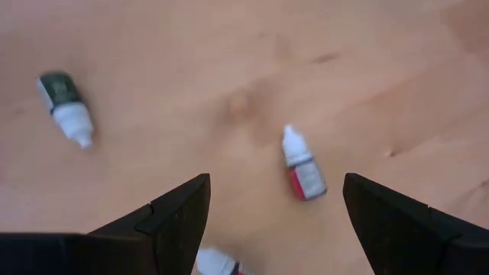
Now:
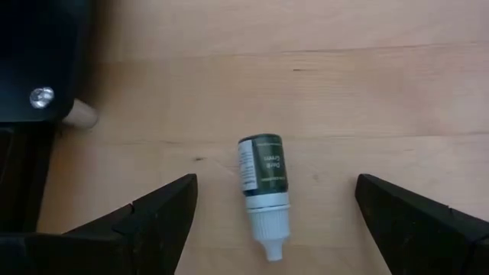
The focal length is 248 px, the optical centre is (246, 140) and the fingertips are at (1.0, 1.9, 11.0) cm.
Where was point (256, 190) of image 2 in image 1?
[53, 108]
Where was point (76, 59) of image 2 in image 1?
out of view
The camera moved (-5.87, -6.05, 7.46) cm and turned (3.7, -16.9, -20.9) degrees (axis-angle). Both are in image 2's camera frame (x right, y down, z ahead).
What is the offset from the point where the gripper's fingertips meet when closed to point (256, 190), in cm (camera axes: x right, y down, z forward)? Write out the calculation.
Match in image 1: (53, 108)
Lens distortion: small
With the camera's turn undone = (53, 108) rotated by (-3.7, 16.9, 20.9) degrees = (168, 83)
Parallax in y = 83 - 190 = -107 px
Pixels from centre = 83 - 140 = -57 px
Depth = (focal length * move down - pixels from centre * move ahead) / parallax = (248 * (-6.05) - (-57) * 7.46) / (-107) = (-1500.4 - (-425.22)) / (-107) = -1075.18 / (-107) = 10.0 cm
Right of the camera = (x - centre x) * depth / focal length = (256 - 246) * 10.0 / 248 = 0.4 cm
Down from the camera = (y - centre y) * depth / focal length = (190 - 140) * 10.0 / 248 = 2.0 cm
From the fingertips = (right, down, depth) - fingertips = (0.4, 2.0, 10.0) - (1.0, 1.9, 11.0) = (-0.6, 0.1, -1.0) cm
Between the fingers? yes
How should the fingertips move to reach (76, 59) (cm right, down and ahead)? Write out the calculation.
Match in image 1: out of view, so can't triangulate
Depth: about 10.8 cm
Right of the camera = (x - centre x) * depth / focal length = (76 - 246) * 10.8 / 248 = -7.4 cm
Down from the camera = (y - centre y) * depth / focal length = (59 - 140) * 10.8 / 248 = -3.5 cm
From the fingertips = (right, down, depth) - fingertips = (-7.4, -3.5, 10.8) - (1.0, 1.9, 11.0) = (-8.4, -5.4, -0.2) cm
Between the fingers? no
